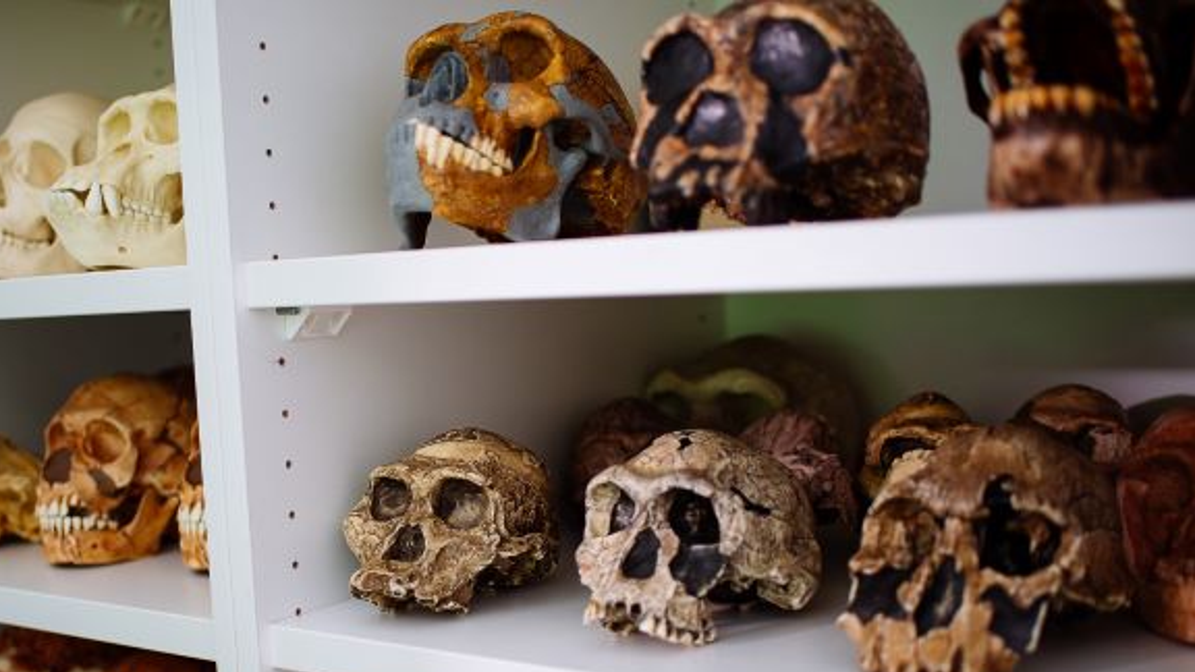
Query: Please estimate how far the shelf board seen at (28, 592) lies from the cream colored skull seen at (28, 185). Use meters.
Result: 0.35
Query: depth check: the skull seen at (982, 558) vs the shelf board seen at (28, 592), which is farther
Result: shelf board
Query: is the camera less than 1 m away from the cream colored skull seen at (28, 185)
Result: no
Query: From this vantage point, how far off is the hominid skull cast seen at (511, 135)? Use meters.
Result: 1.36
Query: how far is it the hominid skull cast seen at (511, 135) to pixel (135, 166)
Use meters.
Result: 0.36
